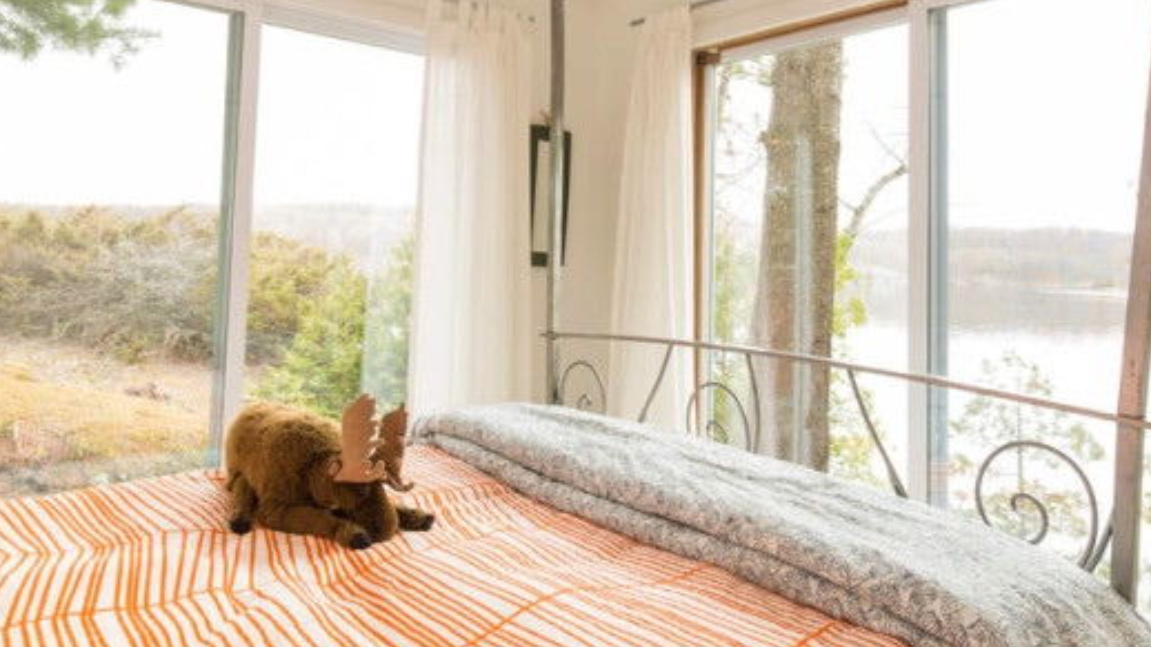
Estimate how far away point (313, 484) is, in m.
1.387
